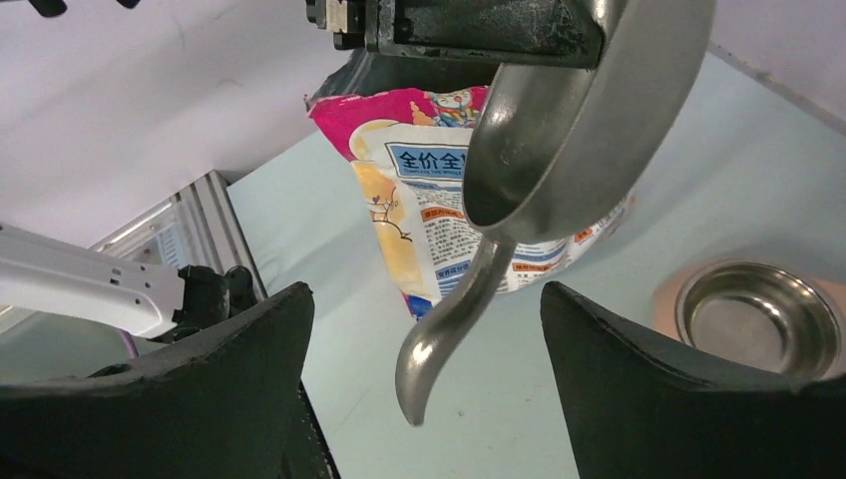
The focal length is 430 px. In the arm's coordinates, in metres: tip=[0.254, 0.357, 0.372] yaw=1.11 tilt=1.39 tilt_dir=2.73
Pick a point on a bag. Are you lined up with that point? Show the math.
Bag: at (439, 220)
Going straight down, the gripper lands at: (437, 310)
Offset right in the picture ≈ -0.036 m
Offset up in the picture ≈ 0.146 m
Picture right, in the arm's axes = (cos(yaw), sin(yaw)) = (cos(1.11), sin(1.11)) = (0.445, 0.896)
Picture up, in the arm's axes = (-sin(yaw), cos(yaw)) = (-0.896, 0.445)
Move = offset right * picture right + offset up * picture up = -0.036 * (0.445, 0.896) + 0.146 * (-0.896, 0.445) = (-0.147, 0.033) m
New position = tip + move = (0.254, 0.357) + (-0.147, 0.033) = (0.107, 0.390) m
Distance to move = sqrt((-0.147)^2 + 0.033^2) = 0.151 m
Lined up (within 0.02 m)? 0.151 >= 0.02, so no
